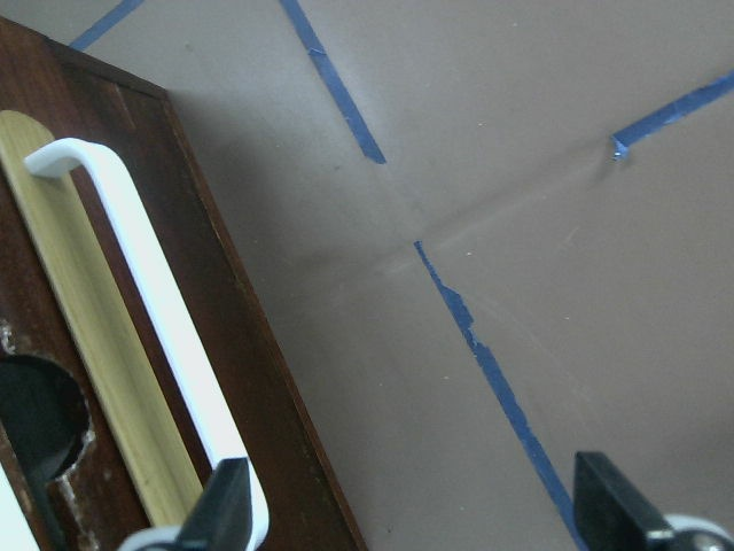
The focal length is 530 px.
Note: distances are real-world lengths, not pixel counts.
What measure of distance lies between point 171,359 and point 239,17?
0.25 metres

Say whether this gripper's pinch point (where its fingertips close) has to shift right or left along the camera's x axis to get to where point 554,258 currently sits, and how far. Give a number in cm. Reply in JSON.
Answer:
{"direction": "right", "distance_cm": 9.6}

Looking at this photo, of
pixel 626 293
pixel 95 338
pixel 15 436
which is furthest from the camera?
pixel 626 293

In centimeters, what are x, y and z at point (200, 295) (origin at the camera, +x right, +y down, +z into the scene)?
(-9.5, 1.1, 29.8)

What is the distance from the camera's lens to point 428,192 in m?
0.32

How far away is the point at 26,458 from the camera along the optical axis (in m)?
0.16

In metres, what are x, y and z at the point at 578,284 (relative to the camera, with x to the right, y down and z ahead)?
(0.121, 0.005, 0.307)

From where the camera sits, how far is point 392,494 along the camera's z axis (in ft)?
1.13

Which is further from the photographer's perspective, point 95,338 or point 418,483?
point 418,483

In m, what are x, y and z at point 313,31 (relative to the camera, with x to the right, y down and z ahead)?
(-0.035, -0.153, 0.334)

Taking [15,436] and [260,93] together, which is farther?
[260,93]

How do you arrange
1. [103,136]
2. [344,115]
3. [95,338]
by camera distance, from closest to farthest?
[95,338] → [103,136] → [344,115]

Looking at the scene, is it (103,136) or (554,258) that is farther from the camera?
(554,258)

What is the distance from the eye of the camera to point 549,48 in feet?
0.99

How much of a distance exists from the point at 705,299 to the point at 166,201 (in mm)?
308

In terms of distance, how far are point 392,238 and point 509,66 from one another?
4.74 inches

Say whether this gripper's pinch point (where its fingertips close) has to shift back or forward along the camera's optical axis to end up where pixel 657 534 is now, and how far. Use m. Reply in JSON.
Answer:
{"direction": "back", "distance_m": 0.052}

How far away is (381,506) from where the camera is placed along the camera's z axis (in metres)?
0.35

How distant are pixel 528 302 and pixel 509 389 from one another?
0.05m

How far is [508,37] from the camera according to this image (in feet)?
1.00

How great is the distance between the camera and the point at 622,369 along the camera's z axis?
0.30m

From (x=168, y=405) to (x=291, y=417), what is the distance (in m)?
0.13

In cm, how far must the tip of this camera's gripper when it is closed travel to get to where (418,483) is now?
19.6

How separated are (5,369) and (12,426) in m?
0.02

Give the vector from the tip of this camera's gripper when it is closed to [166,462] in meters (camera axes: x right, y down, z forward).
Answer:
(-0.087, 0.011, 0.038)

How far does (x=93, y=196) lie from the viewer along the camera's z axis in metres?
0.22

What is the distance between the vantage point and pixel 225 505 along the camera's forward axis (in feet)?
0.40
